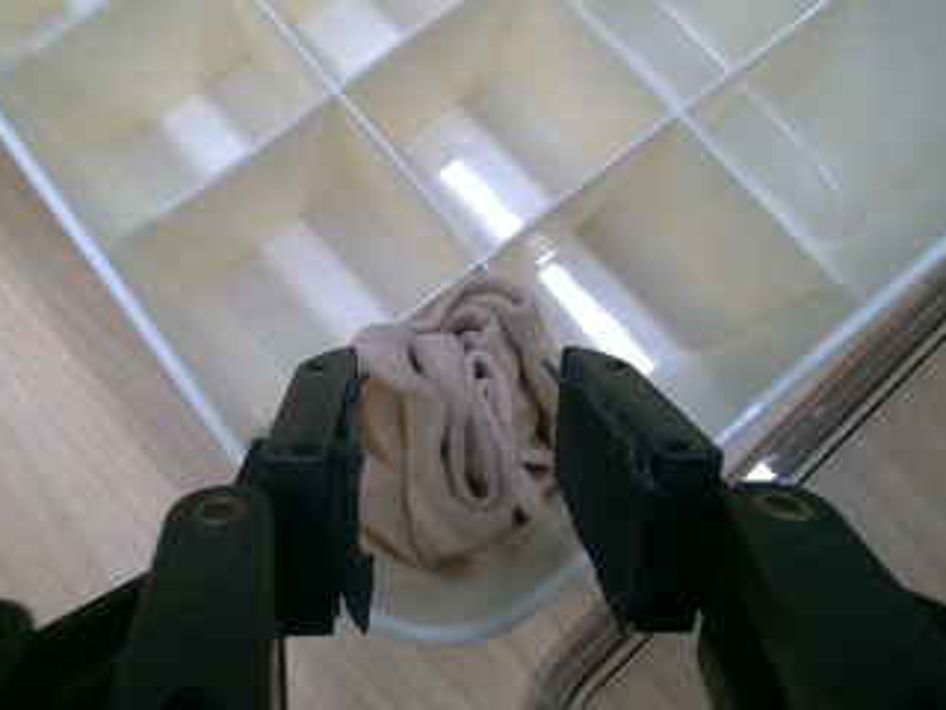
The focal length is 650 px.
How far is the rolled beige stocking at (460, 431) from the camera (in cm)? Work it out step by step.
Real size: about 6.0 cm
Endpoints: (453, 286), (467, 564)
Size in the image = sqrt((467 - 453)^2 + (564 - 286)^2) = 278 px
Distance from the camera = focal length * real size / size in the image = 650 * 6.0 / 278 = 14.0 cm
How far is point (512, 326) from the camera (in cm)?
14.2
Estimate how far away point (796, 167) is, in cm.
20.5
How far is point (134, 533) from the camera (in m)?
0.188
